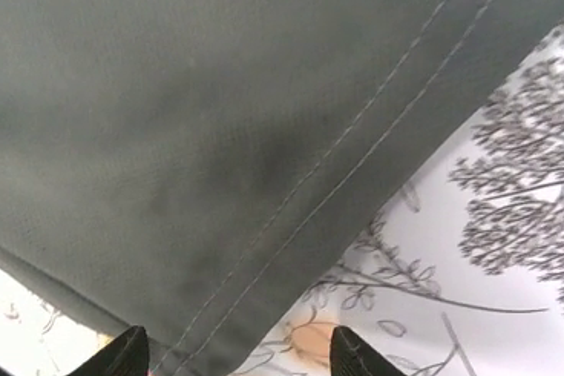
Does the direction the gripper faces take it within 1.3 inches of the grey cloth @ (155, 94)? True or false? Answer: false
